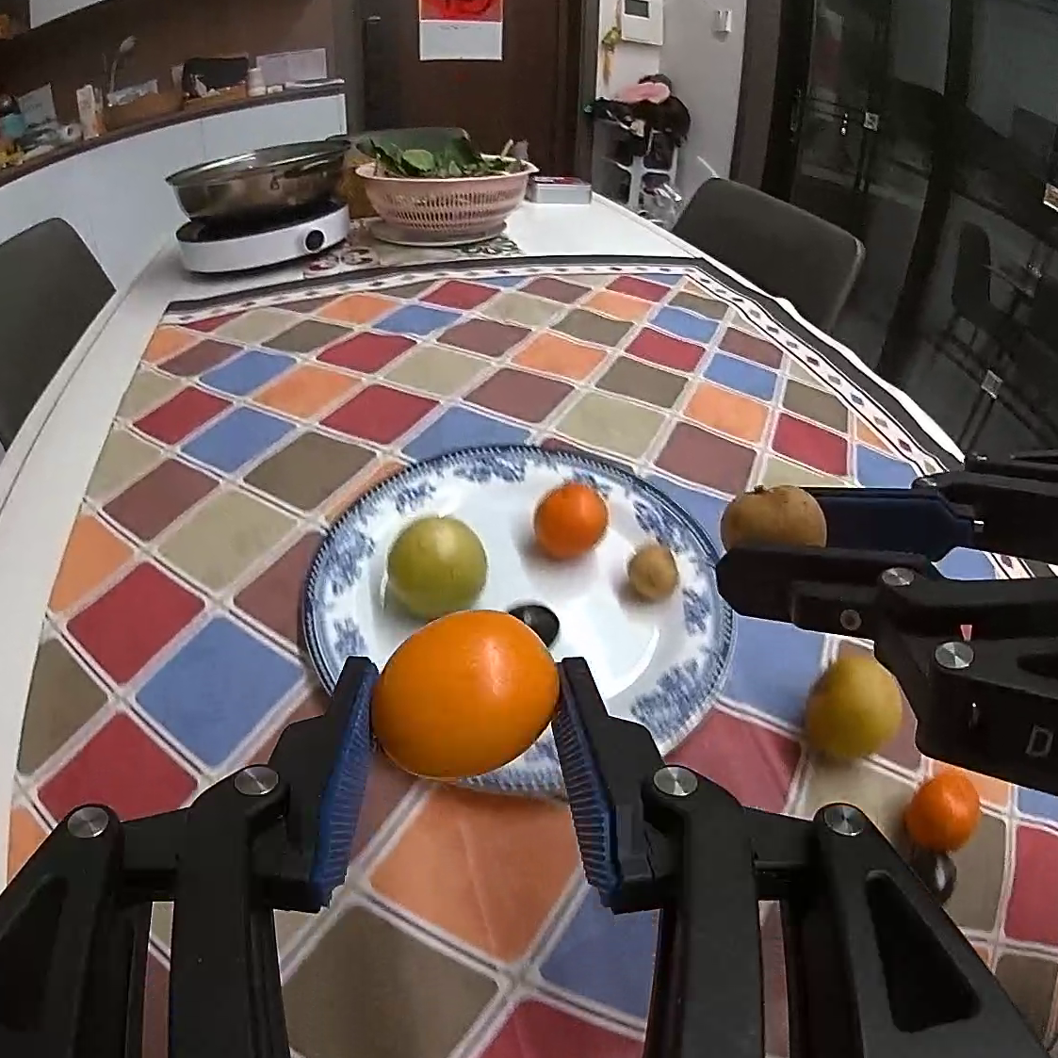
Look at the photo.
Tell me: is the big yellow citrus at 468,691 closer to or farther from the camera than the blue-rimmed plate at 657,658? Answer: closer
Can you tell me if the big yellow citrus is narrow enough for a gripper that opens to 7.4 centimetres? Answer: yes
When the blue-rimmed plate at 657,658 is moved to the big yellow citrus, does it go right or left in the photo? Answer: left
